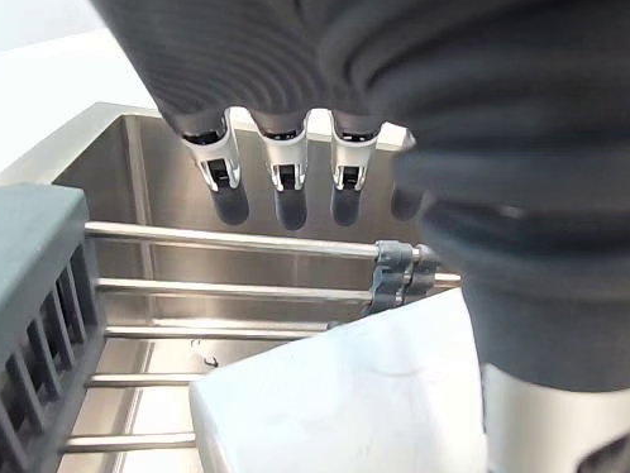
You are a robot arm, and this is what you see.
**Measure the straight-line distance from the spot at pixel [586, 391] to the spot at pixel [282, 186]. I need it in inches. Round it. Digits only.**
6

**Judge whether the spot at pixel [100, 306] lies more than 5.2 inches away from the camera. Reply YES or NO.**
YES

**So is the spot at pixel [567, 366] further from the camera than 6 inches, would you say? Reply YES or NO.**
NO

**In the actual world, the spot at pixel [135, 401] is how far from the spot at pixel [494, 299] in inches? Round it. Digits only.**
14

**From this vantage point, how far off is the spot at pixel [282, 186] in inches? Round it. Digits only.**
7

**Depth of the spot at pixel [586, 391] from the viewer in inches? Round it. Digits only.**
2

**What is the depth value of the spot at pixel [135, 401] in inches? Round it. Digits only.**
13

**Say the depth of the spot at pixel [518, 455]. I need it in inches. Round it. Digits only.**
3

